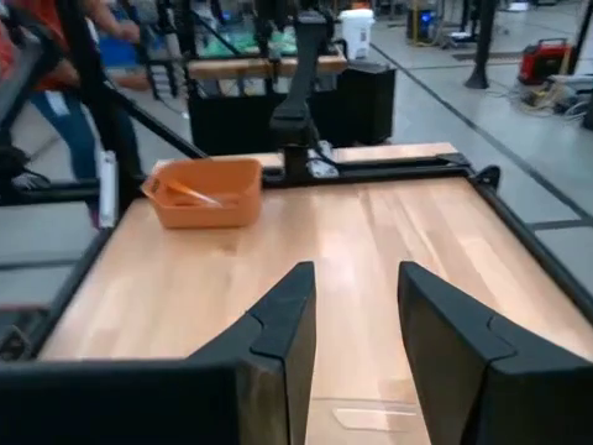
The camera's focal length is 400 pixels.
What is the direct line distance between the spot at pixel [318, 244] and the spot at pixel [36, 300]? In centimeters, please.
About 183.3 centimeters.
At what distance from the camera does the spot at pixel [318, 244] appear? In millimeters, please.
Around 691 millimeters.
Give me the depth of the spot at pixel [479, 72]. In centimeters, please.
Approximately 440.5 centimeters.
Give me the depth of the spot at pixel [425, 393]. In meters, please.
0.084 meters.
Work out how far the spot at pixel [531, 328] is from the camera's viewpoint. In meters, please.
0.502 meters or so.
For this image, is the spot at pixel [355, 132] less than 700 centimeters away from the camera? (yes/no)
Yes
